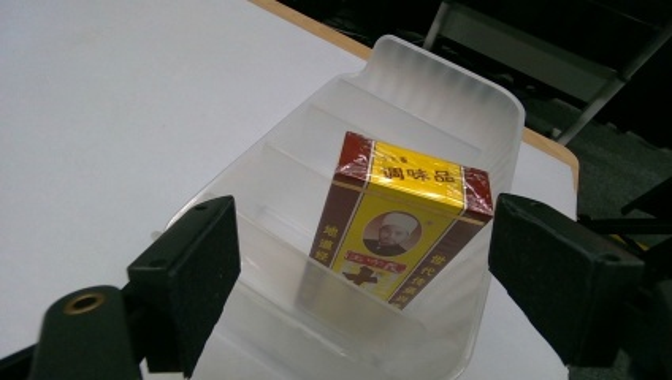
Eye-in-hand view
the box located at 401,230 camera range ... 13.9 centimetres
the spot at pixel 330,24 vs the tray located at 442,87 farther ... The spot at pixel 330,24
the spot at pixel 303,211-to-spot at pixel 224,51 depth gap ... 12.7 centimetres
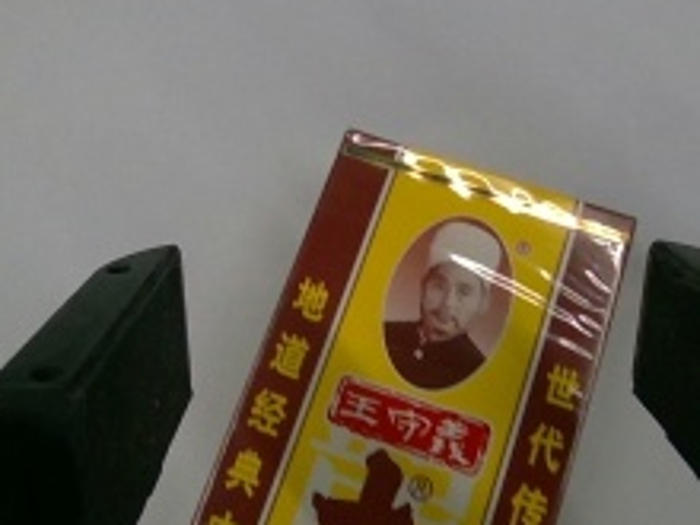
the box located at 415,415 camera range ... 12.1 centimetres
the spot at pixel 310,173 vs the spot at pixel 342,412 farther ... The spot at pixel 310,173
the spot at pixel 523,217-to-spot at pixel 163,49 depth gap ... 4.0 centimetres
